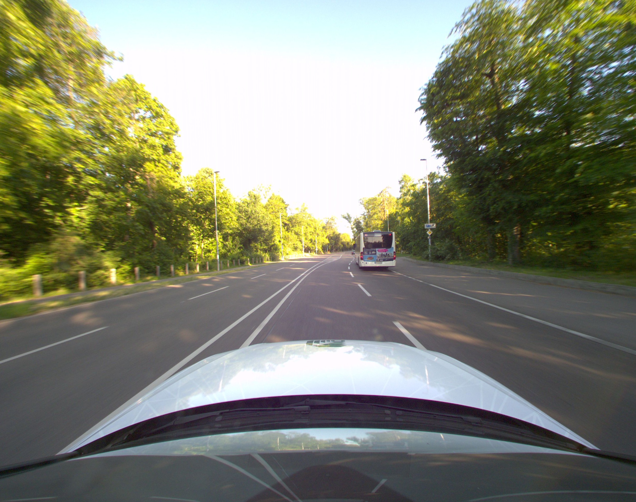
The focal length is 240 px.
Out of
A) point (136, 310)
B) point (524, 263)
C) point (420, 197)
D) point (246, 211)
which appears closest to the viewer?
point (136, 310)

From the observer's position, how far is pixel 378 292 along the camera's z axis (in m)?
8.86

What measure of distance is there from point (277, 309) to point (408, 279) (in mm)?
8087

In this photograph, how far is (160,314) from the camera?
20.1ft

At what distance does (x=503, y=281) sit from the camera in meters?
11.0

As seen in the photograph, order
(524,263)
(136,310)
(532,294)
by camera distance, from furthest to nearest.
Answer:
(524,263)
(532,294)
(136,310)

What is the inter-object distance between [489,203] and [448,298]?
10535 millimetres

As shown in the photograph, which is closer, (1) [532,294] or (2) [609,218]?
(1) [532,294]

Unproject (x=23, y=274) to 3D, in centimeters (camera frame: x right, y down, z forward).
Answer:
(-1266, 106, 1007)

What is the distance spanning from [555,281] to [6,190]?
866 inches

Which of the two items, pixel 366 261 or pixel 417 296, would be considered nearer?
pixel 417 296

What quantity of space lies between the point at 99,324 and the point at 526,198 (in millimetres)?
17928

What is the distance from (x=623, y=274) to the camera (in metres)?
8.70

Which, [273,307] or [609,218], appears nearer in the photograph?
[273,307]

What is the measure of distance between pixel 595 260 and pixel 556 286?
1.77 metres

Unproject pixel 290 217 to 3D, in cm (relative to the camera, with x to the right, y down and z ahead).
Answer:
(-1063, -1068, 7937)

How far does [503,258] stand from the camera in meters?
19.2

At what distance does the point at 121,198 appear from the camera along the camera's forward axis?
54.1 feet

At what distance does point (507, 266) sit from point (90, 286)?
2377 centimetres

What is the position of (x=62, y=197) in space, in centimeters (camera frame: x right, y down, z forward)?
(-1814, -360, 1662)

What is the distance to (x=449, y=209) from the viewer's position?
25142 millimetres

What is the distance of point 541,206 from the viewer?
12.8m

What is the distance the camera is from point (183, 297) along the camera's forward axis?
8461 millimetres
